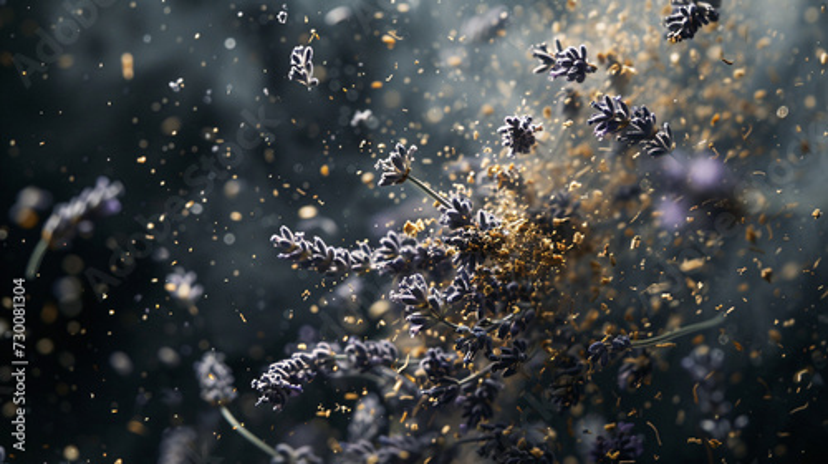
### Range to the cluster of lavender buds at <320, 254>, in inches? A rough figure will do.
roughly 13 in

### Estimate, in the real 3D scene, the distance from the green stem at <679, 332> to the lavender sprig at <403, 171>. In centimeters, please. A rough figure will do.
roughly 15 cm

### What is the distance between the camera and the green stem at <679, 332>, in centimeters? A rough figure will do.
roughly 35 cm

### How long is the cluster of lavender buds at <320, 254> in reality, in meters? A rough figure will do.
roughly 0.05 m

